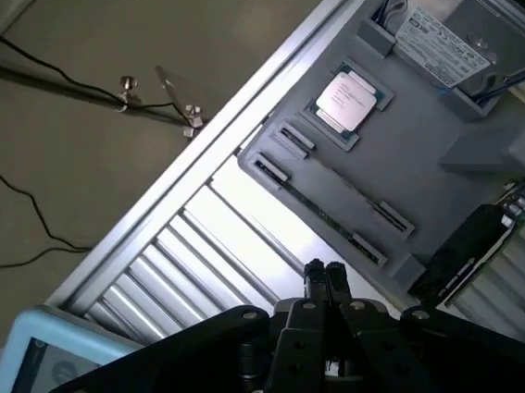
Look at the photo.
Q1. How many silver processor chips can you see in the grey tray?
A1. You can see one silver processor chip.

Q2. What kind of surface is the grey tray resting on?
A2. A pale, slatted surface with a metal frame

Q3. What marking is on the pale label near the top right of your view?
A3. Dark printed text

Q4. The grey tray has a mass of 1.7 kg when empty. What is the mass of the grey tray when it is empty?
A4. The grey tray has a mass of 1.7 kg when empty.

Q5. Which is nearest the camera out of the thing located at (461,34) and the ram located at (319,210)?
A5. The thing located at (461,34)

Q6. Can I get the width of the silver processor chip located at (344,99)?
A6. 4.2 cm

